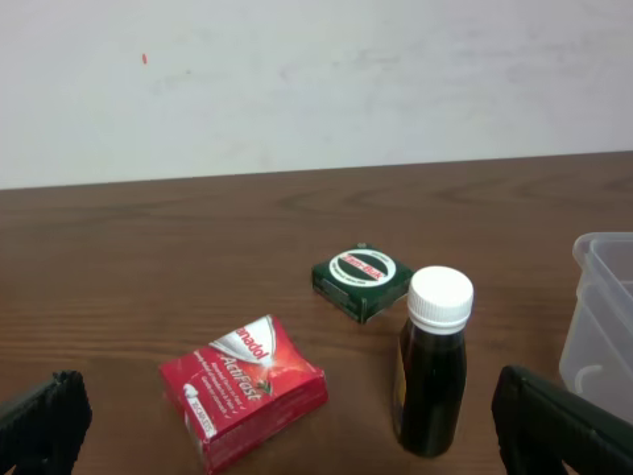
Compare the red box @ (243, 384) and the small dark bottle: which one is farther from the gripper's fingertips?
red box
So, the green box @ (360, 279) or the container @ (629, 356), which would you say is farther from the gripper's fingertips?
green box
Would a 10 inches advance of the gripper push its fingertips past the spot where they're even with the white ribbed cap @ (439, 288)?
yes
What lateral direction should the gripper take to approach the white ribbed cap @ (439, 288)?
right
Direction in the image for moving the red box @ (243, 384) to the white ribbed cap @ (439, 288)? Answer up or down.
up
